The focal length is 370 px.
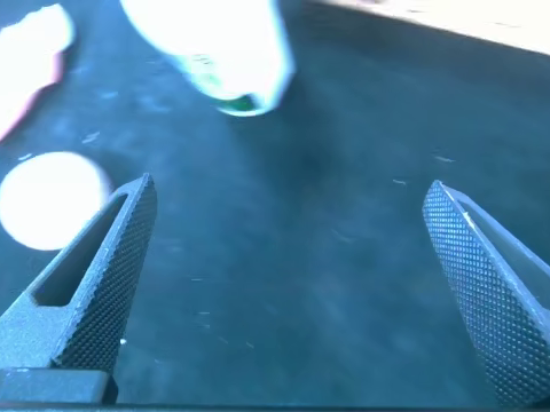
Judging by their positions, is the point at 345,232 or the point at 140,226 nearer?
the point at 140,226

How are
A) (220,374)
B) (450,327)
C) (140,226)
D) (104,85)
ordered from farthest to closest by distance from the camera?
(104,85)
(220,374)
(450,327)
(140,226)

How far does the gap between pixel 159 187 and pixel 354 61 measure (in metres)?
0.157

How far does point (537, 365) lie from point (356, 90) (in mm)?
197

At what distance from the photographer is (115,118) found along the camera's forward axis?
276 mm

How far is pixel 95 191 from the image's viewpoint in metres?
0.245

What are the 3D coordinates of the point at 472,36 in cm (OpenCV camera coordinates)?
(12.0, -10.4, 23.1)

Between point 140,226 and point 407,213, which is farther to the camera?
point 407,213

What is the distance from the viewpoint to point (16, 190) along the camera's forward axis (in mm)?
251

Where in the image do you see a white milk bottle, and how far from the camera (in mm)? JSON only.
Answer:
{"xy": [219, 52], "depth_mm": 170}

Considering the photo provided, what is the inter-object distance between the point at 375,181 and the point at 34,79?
0.258 metres

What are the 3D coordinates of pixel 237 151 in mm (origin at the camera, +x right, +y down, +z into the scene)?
(-26, -37, 254)

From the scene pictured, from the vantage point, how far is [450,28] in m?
0.231

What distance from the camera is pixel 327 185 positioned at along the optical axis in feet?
0.786

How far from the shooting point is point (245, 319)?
9.55 inches

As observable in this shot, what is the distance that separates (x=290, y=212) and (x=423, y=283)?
0.090 meters

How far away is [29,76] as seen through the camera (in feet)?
0.890

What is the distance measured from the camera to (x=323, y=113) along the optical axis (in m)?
0.244
